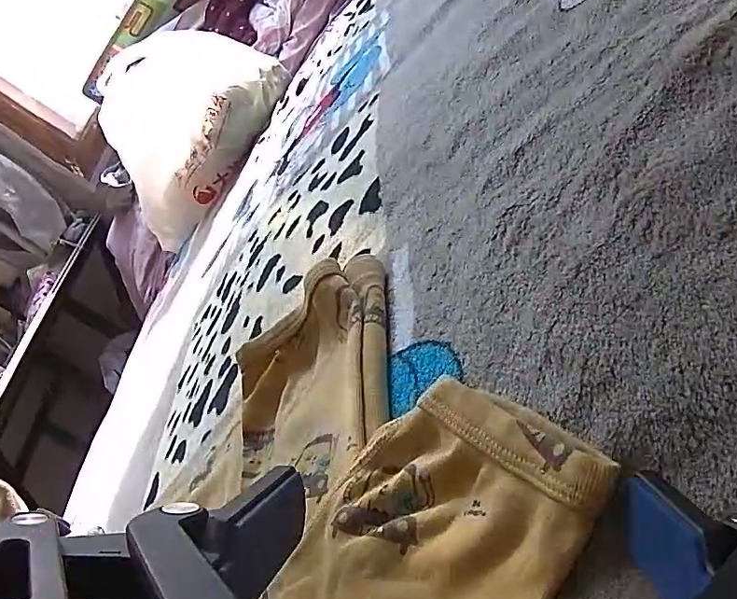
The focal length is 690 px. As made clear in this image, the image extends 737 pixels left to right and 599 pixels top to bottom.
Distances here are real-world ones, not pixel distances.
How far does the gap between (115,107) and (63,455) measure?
1327mm

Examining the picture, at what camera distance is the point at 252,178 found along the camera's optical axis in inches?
36.90

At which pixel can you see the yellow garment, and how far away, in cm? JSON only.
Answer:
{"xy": [447, 546], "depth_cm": 17.2}

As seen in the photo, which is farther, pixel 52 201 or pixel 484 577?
pixel 52 201

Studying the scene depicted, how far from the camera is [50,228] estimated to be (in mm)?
1905

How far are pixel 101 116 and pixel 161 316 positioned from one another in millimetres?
589

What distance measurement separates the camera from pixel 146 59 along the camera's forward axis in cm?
122.8

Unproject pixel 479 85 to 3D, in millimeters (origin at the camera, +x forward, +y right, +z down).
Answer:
(362, 58, -117)

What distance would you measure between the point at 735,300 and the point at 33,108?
6.875 ft

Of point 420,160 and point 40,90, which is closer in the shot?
point 420,160

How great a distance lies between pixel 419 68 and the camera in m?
0.473

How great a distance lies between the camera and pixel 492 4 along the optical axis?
0.425 metres

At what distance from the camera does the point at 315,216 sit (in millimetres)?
477

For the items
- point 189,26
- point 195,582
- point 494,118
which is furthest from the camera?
point 189,26

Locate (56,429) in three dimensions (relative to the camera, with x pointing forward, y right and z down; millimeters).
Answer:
(2182, -1078, 430)

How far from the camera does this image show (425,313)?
27.0 cm

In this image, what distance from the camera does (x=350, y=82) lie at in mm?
685

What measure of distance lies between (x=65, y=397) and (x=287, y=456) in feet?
7.420
